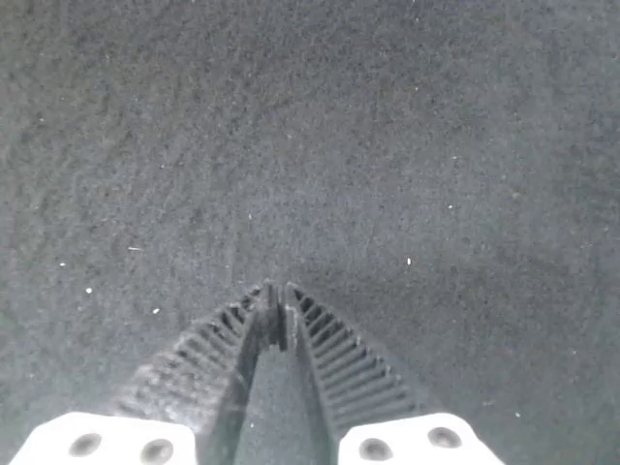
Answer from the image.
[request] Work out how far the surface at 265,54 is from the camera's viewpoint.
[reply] 14.4 cm
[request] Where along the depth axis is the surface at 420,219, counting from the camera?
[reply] 13.8 cm
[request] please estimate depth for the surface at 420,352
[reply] 13.5 cm
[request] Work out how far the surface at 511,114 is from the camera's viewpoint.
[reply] 13.8 cm
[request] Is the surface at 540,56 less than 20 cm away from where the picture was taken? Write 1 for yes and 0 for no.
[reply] 1
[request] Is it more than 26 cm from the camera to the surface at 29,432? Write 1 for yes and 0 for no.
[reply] 0
